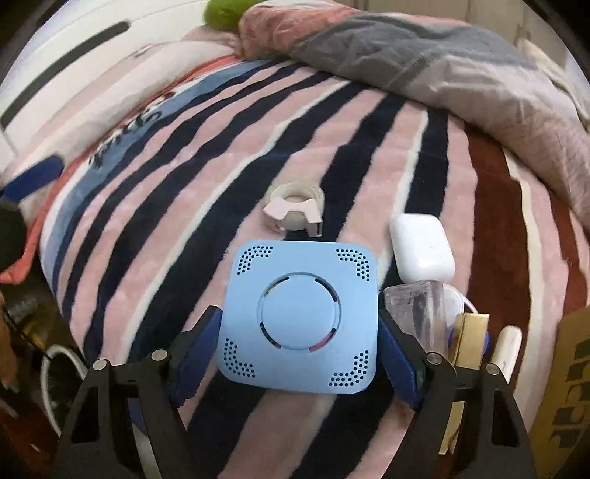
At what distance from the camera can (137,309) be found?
132mm

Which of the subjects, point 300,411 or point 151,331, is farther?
point 151,331

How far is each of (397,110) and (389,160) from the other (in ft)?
0.422

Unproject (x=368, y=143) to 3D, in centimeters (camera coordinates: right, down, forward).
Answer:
(7.3, -10.5, 19.4)

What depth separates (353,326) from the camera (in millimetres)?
98

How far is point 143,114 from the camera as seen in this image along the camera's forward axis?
10.69 inches

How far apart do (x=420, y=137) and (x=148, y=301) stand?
0.298 m

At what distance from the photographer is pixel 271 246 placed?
12.0 centimetres

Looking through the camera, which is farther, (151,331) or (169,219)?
(169,219)

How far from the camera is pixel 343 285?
10.7 cm

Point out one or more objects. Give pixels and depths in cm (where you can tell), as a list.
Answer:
- gold bar [468, 340]: 8.7 cm
- clear plastic box [414, 307]
- cream stick [507, 349]
- white earbud case [420, 244]: 12.5 cm
- pinkish tape ring [295, 210]

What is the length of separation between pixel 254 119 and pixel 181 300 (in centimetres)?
20.7

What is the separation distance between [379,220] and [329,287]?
2.89 inches

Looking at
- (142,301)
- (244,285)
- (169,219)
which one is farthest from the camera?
(169,219)

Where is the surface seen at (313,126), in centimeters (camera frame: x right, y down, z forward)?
(2.0, -13.1, 21.2)

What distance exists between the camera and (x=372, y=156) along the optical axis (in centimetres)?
18.3

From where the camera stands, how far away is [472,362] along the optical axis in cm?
8.2

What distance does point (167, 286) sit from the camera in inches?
5.48
